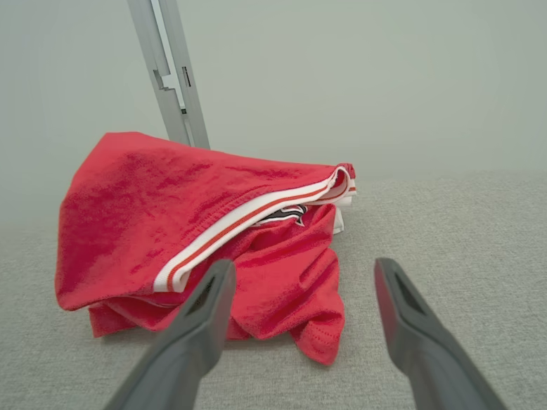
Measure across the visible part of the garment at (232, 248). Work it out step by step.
True size ~ 18.0 cm
Edges: (58, 227), (338, 262)
Apparent size = sqrt((338 - 58)**2 + (262 - 227)**2) = 282 px
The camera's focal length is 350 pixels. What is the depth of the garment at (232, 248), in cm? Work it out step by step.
Distance = focal length * true size / apparent size = 350 * 18.0 / 282 = 22.3 cm
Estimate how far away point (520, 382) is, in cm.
19.6
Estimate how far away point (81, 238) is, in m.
0.21
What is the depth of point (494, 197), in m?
0.38
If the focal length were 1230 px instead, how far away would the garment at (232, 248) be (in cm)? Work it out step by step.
Distance = focal length * true size / apparent size = 1230 * 18.0 / 282 = 78.5 cm
